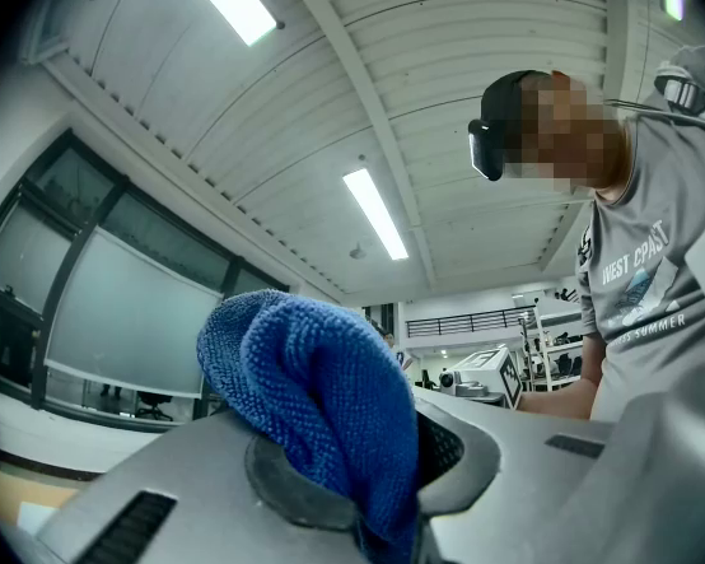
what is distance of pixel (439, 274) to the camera Approximately 124 inches
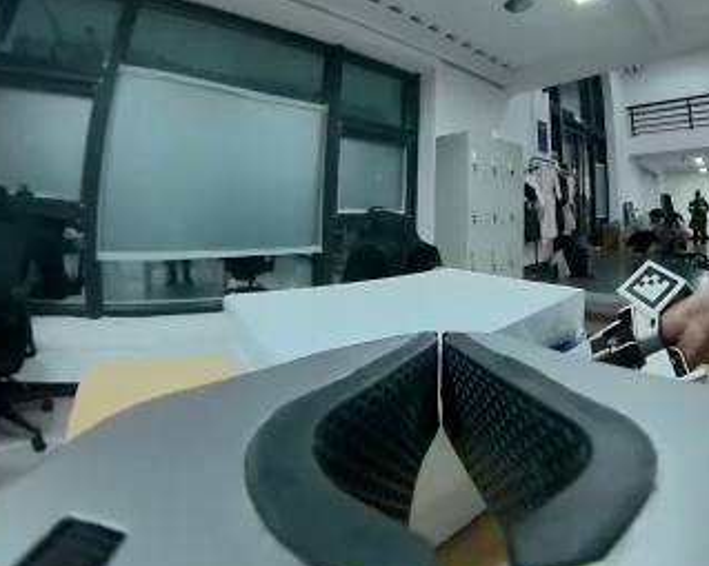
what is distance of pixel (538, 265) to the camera Approximately 155 inches
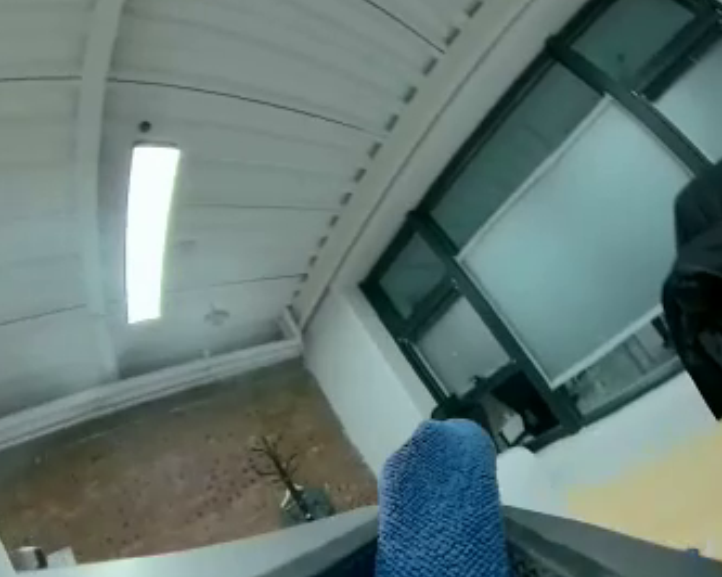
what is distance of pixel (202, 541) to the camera Approximately 85 inches
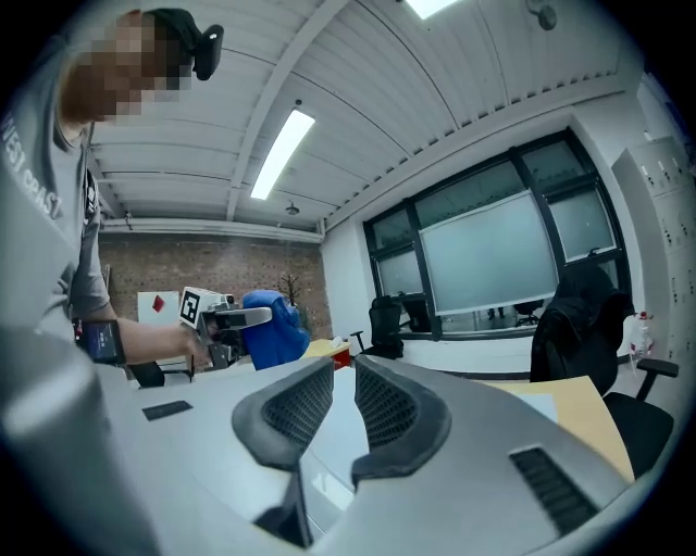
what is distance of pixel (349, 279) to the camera Approximately 120 inches
